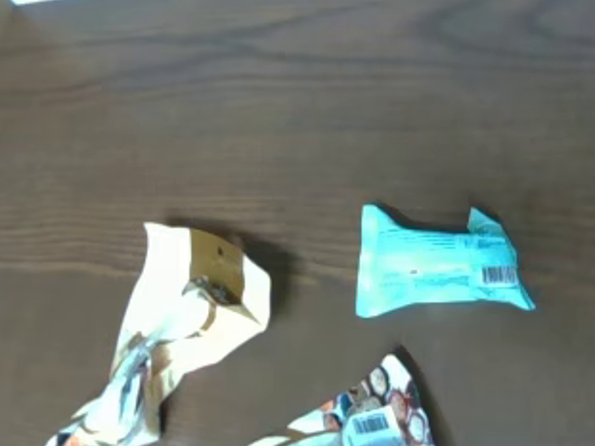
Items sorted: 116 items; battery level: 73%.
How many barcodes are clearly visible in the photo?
Two barcodes.
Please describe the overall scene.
Several snack-like wrappers or packets lie on a dark surface with a wood grain. A teal packet is on the right, a crumpled, partly open wrapper with a pale tan interior is on the left, and a patterned packet is partly cut off at the bottom edge.
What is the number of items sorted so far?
116 items.
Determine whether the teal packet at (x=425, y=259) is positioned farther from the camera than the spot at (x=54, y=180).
No
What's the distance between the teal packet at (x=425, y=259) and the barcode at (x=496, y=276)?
About 49 millimeters
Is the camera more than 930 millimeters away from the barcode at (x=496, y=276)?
No
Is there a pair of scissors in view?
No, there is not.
